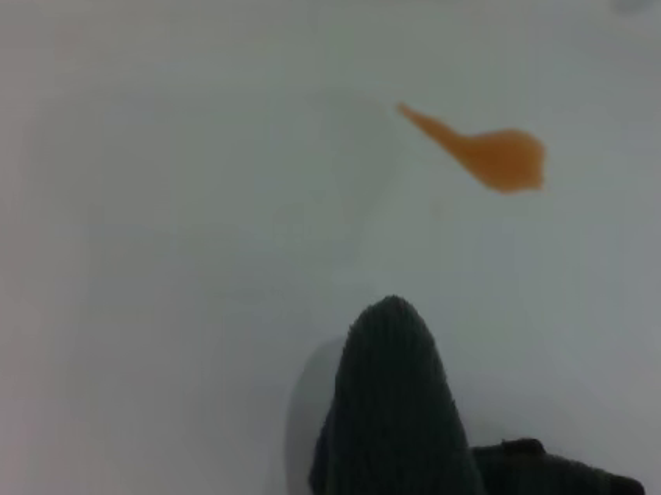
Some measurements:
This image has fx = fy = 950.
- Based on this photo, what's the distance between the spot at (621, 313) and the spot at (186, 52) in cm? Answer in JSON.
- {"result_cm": 14.8}
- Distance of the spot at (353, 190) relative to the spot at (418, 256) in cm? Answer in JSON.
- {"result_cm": 2.7}
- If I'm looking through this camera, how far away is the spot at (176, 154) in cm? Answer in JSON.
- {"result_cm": 26.5}
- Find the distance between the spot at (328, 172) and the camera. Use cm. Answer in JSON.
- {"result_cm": 27.2}
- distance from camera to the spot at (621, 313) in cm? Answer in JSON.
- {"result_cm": 26.3}
